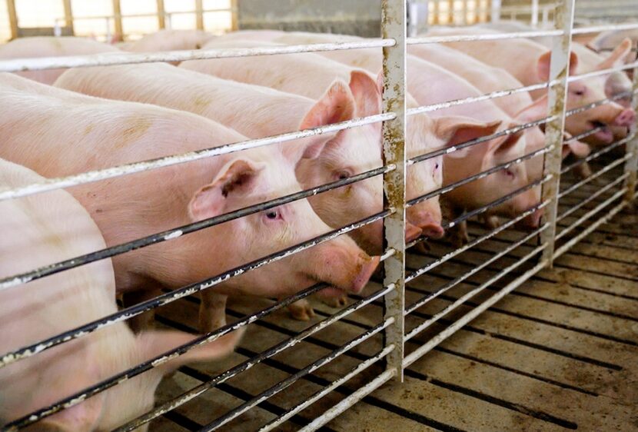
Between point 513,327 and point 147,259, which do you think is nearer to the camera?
point 147,259

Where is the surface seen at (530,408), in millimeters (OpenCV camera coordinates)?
(693, 632, 2068)

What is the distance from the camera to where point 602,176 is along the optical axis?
5227mm

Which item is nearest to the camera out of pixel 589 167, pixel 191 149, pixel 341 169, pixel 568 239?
pixel 191 149

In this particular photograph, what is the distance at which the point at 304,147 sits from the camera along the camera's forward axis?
2312 mm

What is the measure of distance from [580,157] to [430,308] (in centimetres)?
296

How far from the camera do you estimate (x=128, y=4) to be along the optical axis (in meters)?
11.4

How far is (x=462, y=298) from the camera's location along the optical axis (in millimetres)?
2473

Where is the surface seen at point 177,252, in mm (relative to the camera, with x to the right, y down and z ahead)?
(-466, 121, 2080)

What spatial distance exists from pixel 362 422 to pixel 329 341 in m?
0.55

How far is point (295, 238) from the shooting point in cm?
204

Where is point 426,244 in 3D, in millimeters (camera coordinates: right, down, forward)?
(621, 161, 3621)

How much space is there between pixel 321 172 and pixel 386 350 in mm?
795

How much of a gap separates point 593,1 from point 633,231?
316 inches

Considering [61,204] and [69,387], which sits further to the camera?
[61,204]

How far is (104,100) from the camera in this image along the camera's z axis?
244cm

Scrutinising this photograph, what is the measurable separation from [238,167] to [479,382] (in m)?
1.17

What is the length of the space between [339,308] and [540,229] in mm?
1068

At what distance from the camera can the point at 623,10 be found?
30.4ft

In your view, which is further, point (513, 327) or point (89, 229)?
point (513, 327)

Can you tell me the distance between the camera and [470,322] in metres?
2.70

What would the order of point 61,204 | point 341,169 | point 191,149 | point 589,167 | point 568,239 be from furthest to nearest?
point 589,167, point 568,239, point 341,169, point 191,149, point 61,204

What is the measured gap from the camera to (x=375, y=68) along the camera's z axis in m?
3.50
